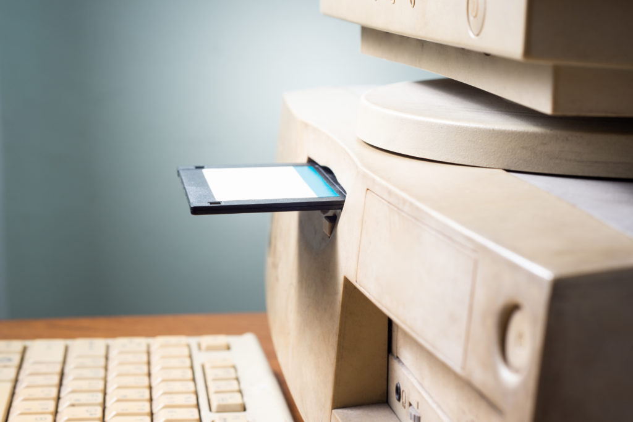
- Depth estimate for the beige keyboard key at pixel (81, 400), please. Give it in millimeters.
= 486
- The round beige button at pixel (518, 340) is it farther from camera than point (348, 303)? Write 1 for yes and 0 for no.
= 0
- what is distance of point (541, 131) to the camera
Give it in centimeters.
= 37.7
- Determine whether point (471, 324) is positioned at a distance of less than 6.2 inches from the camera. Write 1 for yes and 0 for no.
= 0
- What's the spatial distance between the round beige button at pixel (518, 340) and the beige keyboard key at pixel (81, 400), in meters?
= 0.243
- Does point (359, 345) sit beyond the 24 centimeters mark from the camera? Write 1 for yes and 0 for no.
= 1
